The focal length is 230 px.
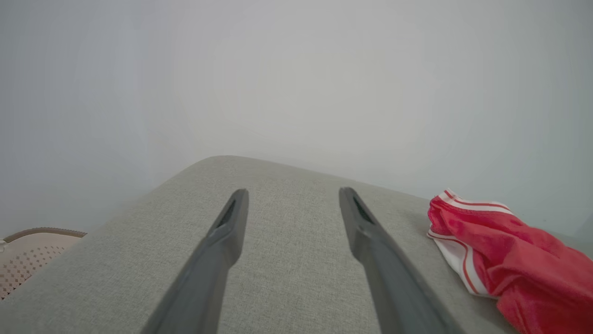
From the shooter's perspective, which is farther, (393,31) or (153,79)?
(153,79)

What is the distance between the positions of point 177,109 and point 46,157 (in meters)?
0.329

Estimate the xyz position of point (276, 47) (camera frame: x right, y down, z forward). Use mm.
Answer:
(-52, -327, 560)

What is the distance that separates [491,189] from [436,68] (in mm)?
371

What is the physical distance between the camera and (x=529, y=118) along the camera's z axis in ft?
1.733

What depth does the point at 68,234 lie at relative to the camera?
20.26 inches

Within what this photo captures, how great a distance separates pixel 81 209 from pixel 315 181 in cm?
67.6

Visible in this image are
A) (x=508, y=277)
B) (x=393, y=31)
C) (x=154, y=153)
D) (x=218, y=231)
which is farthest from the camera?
(x=154, y=153)

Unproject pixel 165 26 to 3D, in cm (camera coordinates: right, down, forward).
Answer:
(-35.1, -40.3, 58.3)

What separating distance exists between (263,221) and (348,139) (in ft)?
1.275

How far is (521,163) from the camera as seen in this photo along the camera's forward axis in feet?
1.880

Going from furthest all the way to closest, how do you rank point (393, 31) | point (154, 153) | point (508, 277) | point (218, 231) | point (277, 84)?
1. point (154, 153)
2. point (277, 84)
3. point (393, 31)
4. point (508, 277)
5. point (218, 231)

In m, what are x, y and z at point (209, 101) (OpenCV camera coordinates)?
(-0.252, -0.219, 0.647)

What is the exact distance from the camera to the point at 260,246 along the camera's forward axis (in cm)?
28.6

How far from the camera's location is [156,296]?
214 mm

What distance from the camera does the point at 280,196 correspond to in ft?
1.282

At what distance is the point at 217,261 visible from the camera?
68 mm

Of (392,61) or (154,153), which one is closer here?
(392,61)

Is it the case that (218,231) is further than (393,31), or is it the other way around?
(393,31)

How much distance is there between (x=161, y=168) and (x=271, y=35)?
55.5 cm

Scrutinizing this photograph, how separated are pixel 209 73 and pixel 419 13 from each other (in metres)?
0.533

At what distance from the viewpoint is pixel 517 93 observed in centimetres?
51.3

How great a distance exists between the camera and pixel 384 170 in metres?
0.643
